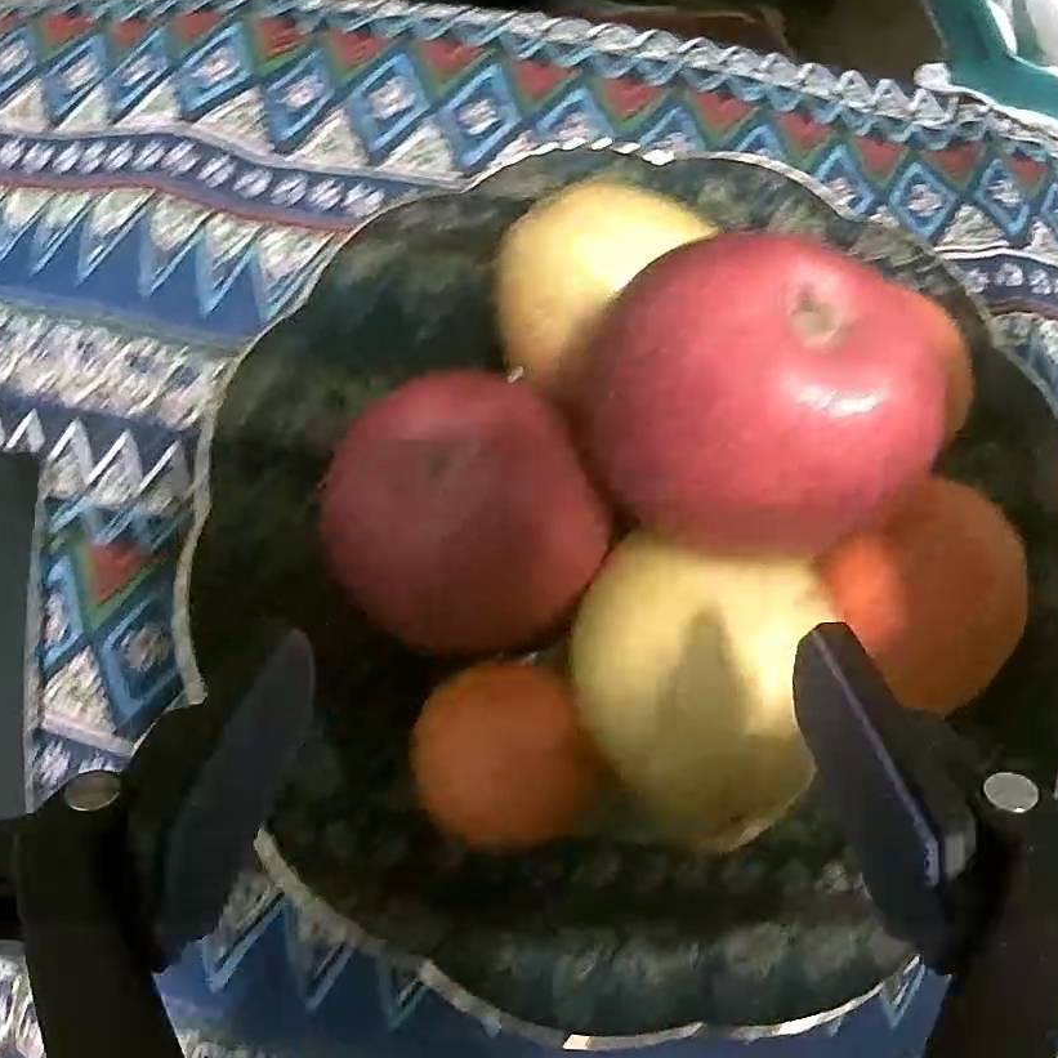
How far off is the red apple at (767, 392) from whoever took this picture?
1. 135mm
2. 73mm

1. 135mm

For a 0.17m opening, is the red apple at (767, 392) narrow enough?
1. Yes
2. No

1. Yes

